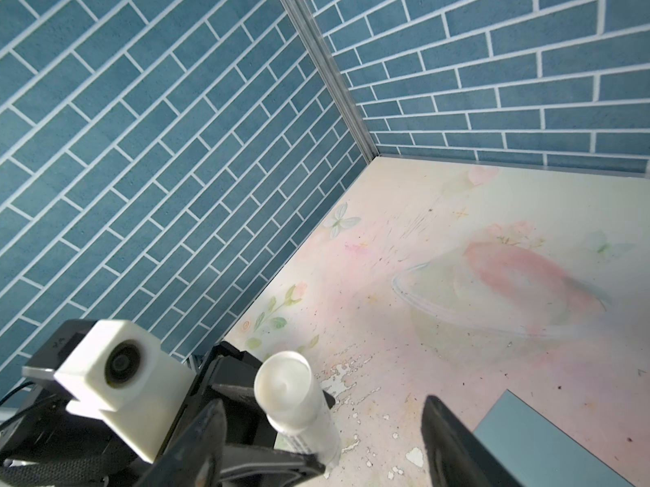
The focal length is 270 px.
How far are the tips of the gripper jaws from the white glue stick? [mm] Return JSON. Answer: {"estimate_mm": 18}
